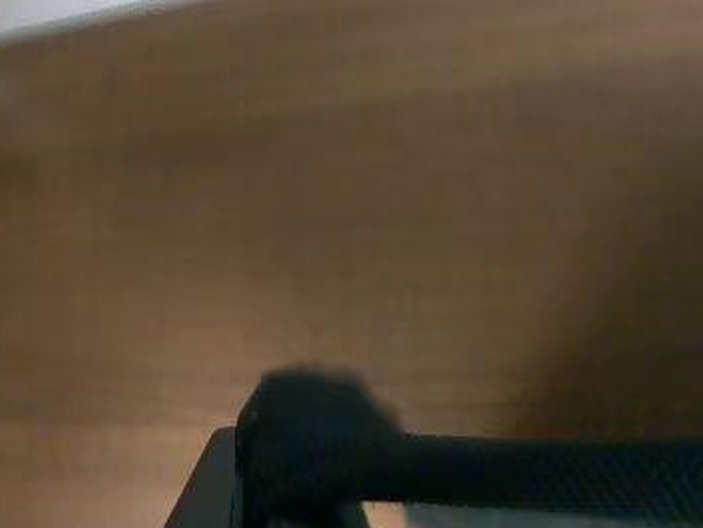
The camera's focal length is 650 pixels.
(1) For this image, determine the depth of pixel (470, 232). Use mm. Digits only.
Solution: 527
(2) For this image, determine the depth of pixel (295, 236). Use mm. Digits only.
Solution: 553
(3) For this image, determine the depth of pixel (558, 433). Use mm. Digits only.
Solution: 481
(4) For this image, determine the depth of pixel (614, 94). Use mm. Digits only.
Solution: 532
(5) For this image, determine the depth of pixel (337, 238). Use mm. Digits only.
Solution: 546
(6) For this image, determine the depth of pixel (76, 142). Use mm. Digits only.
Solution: 623
